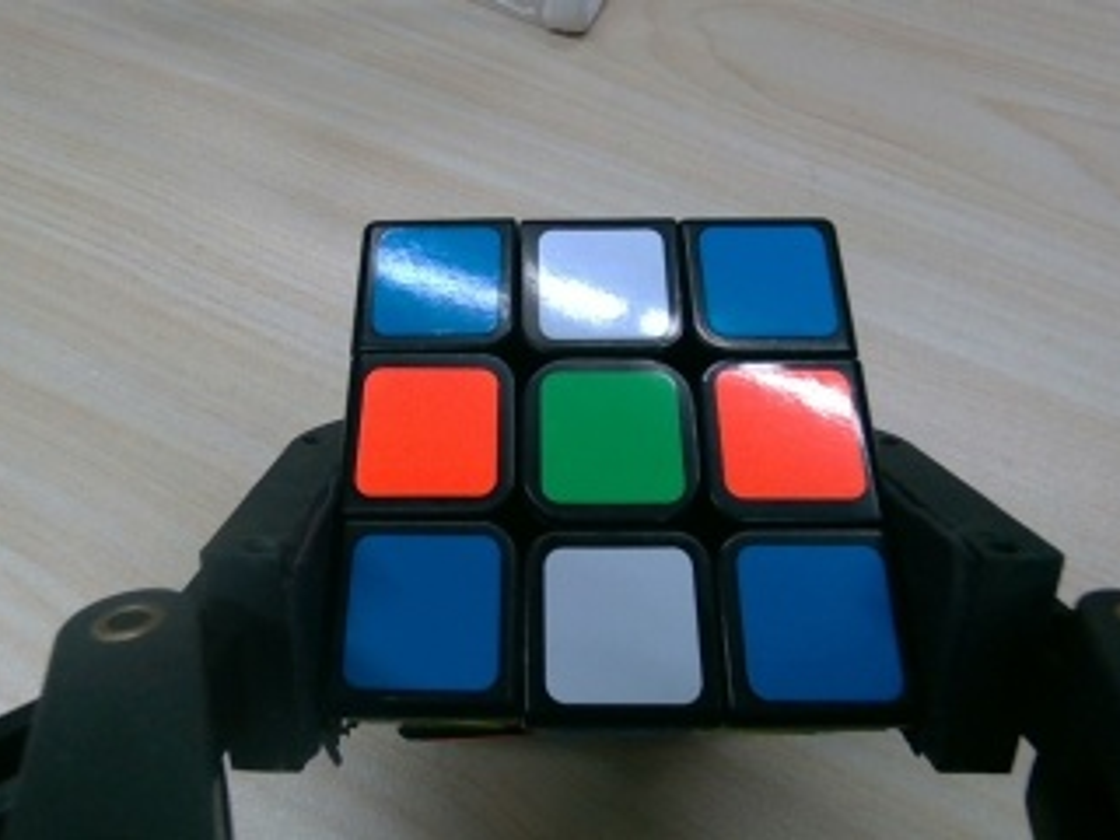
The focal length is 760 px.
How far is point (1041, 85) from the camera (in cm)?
17.6
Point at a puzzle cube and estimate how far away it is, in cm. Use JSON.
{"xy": [621, 470], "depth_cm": 8.4}
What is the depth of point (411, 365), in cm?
8.9
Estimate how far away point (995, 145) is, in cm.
16.9
